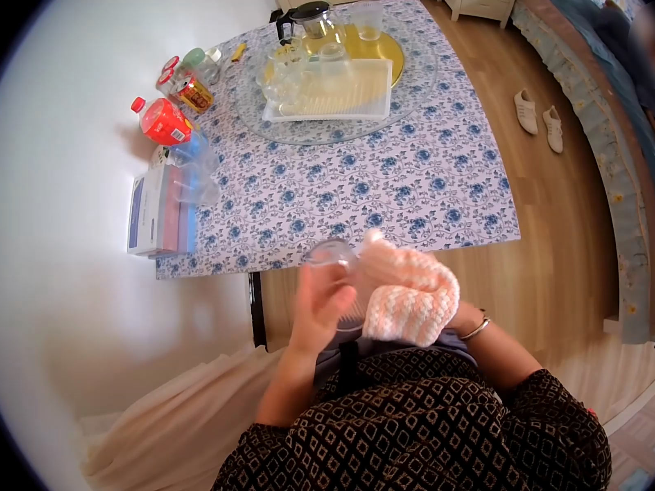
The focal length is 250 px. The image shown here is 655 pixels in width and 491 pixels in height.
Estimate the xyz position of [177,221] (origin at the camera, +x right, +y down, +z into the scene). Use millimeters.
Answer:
(-338, -53, 491)

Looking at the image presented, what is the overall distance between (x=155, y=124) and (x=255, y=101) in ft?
0.814

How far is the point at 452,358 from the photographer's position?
33.5 centimetres

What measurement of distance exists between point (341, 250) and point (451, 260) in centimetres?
84.2

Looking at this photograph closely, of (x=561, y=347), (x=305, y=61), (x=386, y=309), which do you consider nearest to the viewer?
(x=386, y=309)

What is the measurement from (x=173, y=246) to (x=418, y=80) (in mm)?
643

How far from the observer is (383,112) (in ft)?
1.287

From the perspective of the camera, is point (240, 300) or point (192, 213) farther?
point (240, 300)

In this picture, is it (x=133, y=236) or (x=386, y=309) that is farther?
(x=133, y=236)

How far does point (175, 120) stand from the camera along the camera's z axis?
15.95 inches

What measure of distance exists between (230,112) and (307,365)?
1.926 feet

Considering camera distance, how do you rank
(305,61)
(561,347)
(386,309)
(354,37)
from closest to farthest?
1. (386,309)
2. (305,61)
3. (354,37)
4. (561,347)

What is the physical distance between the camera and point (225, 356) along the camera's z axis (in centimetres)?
46.6

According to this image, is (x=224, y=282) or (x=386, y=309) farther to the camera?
(x=224, y=282)

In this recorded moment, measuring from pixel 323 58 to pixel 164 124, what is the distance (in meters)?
0.337

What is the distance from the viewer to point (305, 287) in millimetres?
281

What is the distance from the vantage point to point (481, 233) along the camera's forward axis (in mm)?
373

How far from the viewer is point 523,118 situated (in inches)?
35.94

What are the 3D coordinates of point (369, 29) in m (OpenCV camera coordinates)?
(0.085, -0.512, 0.425)

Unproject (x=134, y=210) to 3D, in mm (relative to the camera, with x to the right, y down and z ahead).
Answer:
(-454, -81, 455)

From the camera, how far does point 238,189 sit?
491 mm

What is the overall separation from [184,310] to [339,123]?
65.4 cm

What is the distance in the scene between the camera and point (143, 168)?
504 millimetres
